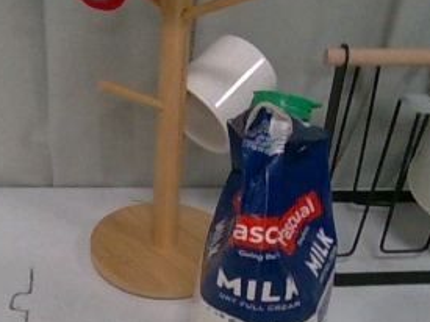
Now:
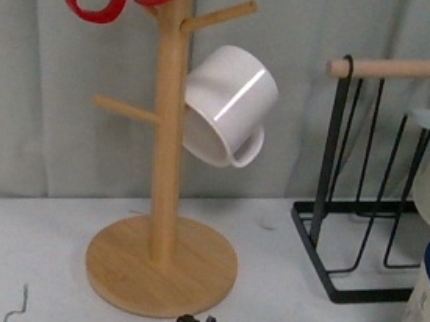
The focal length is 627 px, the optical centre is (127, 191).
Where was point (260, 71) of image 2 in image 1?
[259, 59]
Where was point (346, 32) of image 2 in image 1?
[343, 22]
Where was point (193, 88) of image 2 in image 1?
[194, 75]
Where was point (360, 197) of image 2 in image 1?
[357, 186]
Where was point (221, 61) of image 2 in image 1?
[222, 50]
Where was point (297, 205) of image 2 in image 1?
hidden
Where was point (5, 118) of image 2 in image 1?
[12, 107]
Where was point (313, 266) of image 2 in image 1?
hidden
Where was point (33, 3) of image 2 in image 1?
out of view
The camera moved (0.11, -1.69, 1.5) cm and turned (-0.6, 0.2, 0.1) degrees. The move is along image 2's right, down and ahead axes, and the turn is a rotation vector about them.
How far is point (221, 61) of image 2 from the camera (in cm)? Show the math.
In image 1: (222, 50)
Lens distortion: small
Corrected for the turn = (222, 50) rotated by (0.6, -0.2, -0.1) degrees = (220, 43)
Shift in y = 43 − 61 = -18 px
Pixels from centre = 43 − 191 = -148 px
Depth = (focal length × move down − pixels from centre × move ahead) / shift = (627 × (-1.69) − (-148) × 1.5) / (-18) = (-1059.63 − (-222)) / (-18) = -837.63 / (-18) = 46.5 cm
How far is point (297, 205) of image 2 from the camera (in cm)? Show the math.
In image 1: hidden, so can't triangulate
Estimated depth ≈ 59.2 cm
